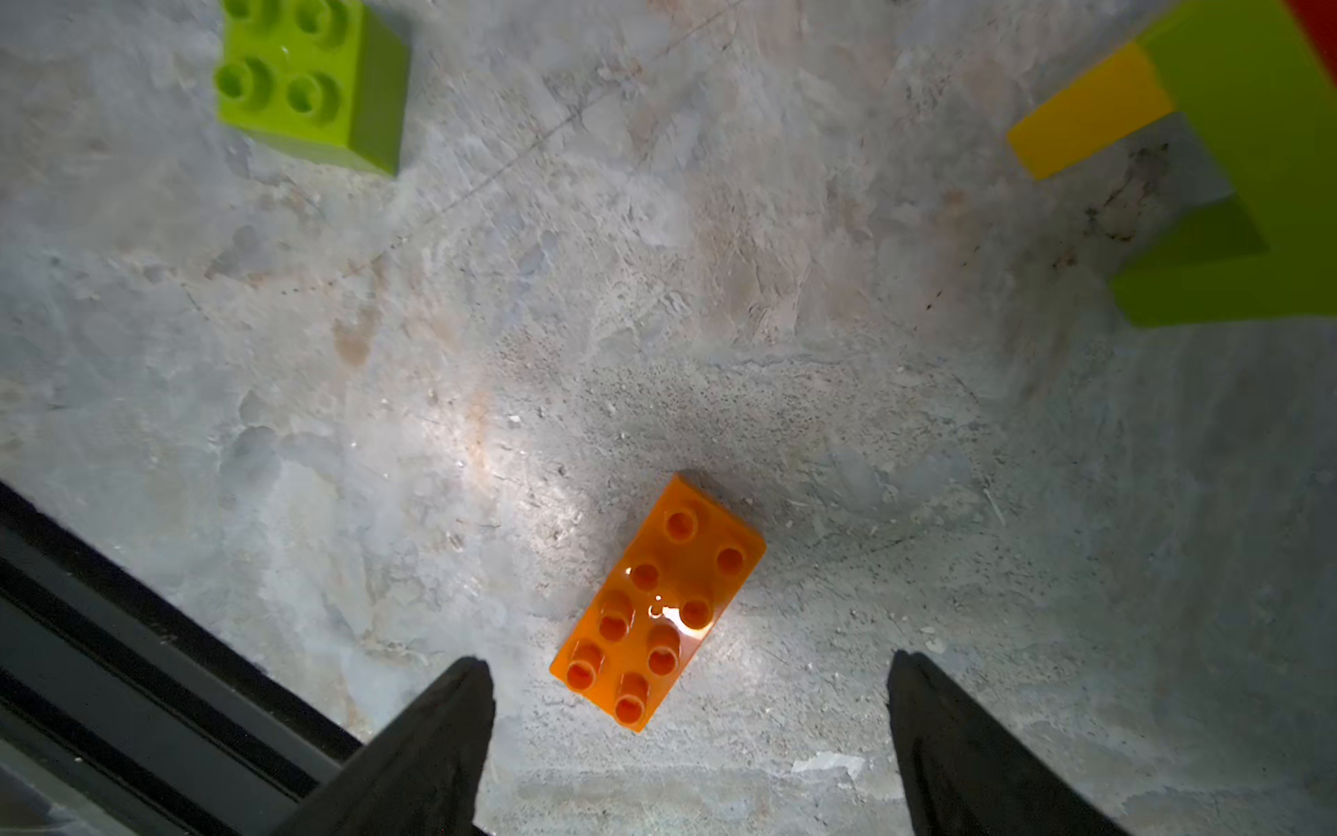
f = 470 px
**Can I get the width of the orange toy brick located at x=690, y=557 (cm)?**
3.0 cm

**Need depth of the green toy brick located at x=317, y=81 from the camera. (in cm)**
10.8 cm

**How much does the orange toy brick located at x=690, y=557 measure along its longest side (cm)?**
6.4 cm

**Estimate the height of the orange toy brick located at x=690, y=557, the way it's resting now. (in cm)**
1.6 cm

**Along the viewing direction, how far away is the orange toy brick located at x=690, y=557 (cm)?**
12.8 cm

